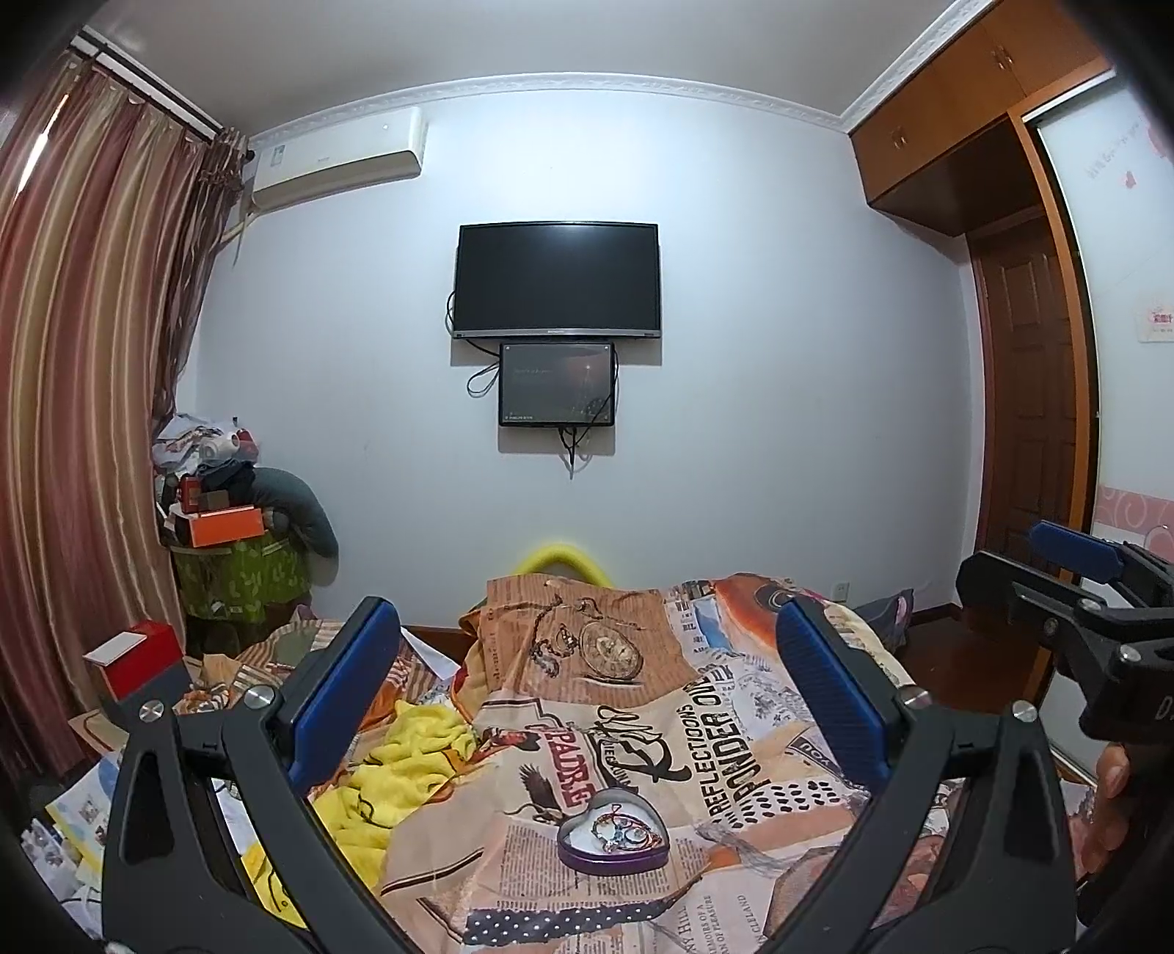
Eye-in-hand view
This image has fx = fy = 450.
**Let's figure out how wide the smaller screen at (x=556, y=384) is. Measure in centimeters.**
approximately 40.0 cm

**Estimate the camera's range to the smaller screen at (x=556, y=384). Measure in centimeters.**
approximately 150.7 cm

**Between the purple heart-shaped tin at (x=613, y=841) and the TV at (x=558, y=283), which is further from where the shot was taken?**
the TV

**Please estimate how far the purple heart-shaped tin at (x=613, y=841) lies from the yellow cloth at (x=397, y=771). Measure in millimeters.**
approximately 304 mm

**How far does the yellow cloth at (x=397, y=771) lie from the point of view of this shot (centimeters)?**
approximately 44.6 cm

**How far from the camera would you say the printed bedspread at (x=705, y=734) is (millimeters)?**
approximately 486 mm

